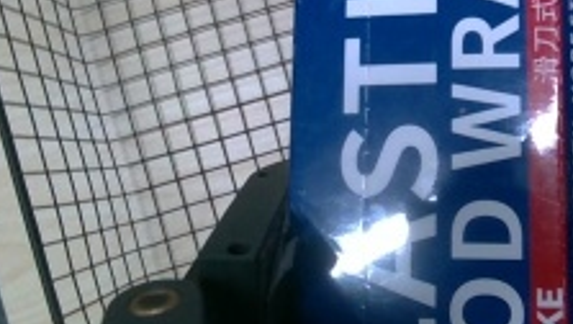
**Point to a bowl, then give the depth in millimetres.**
No bowl in view, so I can't say.

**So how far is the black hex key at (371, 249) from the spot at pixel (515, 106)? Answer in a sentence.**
There isn't a black hex key in this view.

